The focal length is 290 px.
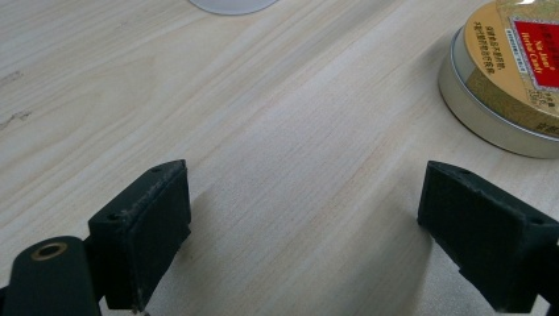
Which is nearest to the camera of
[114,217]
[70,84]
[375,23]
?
[114,217]

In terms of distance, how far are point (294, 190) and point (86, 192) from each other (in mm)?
79

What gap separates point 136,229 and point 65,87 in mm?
110

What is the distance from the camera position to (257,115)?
124 millimetres

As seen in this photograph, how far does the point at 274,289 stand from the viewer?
92mm

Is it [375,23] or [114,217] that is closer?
[114,217]

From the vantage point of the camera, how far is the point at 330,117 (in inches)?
4.87

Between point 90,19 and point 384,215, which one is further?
point 90,19

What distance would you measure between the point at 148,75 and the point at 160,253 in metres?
0.095

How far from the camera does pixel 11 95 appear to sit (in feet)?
0.426

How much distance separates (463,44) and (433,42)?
0.119 ft

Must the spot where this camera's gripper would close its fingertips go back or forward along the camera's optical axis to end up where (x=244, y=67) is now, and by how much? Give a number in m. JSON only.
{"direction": "forward", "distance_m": 0.024}

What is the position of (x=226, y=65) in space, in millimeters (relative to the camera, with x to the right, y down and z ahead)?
(-26, -45, 138)

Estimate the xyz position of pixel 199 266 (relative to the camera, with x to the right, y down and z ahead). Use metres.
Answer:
(-0.027, 0.036, 0.096)

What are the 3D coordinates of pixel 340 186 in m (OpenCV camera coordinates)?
(0.023, 0.011, 0.109)

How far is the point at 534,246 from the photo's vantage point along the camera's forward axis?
59 millimetres

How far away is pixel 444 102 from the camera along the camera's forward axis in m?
0.127

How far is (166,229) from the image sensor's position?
2.95 inches

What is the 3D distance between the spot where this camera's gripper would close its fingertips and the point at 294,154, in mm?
10

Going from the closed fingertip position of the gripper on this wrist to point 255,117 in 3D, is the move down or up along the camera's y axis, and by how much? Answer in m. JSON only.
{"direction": "up", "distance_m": 0.025}

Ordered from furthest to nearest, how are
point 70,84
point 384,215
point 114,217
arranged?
1. point 70,84
2. point 384,215
3. point 114,217

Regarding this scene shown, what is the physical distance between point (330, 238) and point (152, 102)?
96 mm

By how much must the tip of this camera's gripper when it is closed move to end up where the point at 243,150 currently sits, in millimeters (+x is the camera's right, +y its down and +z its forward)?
(-24, -10, 3)

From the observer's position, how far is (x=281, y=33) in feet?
0.488

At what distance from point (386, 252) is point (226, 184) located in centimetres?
6.2

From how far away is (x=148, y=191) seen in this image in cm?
7.0

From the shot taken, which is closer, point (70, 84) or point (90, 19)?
point (70, 84)
